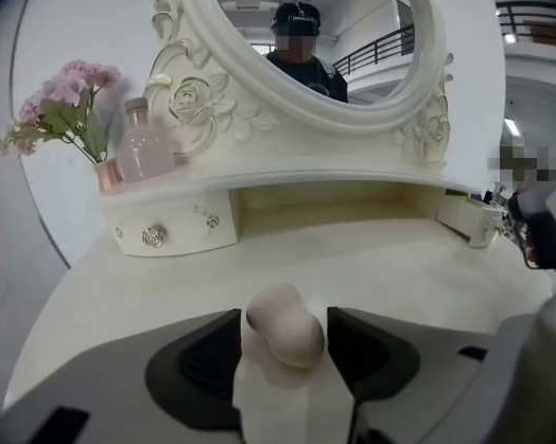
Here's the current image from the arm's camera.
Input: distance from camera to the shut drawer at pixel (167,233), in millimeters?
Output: The shut drawer at pixel (167,233) sits about 163 mm away.
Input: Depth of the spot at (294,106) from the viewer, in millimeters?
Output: It's about 217 mm away.
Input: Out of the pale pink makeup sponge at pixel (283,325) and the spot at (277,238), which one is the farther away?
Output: Farther: the spot at (277,238)
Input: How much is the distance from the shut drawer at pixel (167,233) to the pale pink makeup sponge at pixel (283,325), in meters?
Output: It's about 0.16 m.
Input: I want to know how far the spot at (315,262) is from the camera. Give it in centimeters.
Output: Estimated at 18 cm.
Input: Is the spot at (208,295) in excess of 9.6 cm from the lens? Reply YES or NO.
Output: YES.
